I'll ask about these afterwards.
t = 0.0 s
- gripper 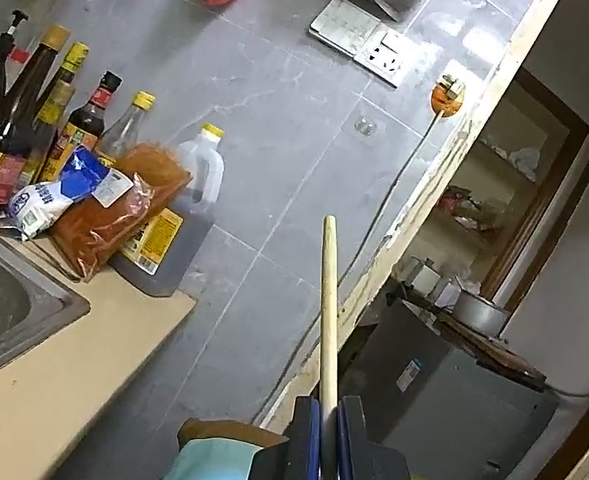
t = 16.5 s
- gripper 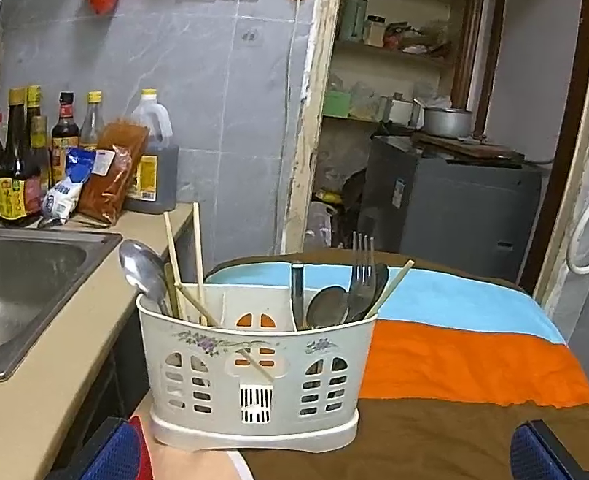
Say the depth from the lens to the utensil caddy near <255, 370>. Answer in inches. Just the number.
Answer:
12.7
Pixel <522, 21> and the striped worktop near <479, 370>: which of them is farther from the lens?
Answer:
pixel <522, 21>
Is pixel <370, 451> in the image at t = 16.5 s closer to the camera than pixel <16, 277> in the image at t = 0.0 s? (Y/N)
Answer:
Y
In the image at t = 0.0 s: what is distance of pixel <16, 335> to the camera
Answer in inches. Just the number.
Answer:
13.7
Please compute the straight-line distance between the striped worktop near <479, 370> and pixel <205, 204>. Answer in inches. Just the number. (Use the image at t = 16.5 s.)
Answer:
27.5
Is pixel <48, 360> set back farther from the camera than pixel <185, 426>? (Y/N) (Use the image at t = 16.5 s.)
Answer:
Y
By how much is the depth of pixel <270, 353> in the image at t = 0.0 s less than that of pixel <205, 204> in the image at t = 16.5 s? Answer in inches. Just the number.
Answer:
10.3
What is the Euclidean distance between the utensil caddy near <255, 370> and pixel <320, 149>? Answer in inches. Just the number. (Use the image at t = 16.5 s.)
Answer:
79.3
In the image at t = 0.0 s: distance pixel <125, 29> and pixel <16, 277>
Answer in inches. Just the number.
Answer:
18.5
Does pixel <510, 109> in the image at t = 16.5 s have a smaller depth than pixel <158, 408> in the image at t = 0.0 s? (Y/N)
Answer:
N
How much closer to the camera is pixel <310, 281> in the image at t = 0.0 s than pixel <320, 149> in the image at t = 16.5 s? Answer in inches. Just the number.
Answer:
60.1
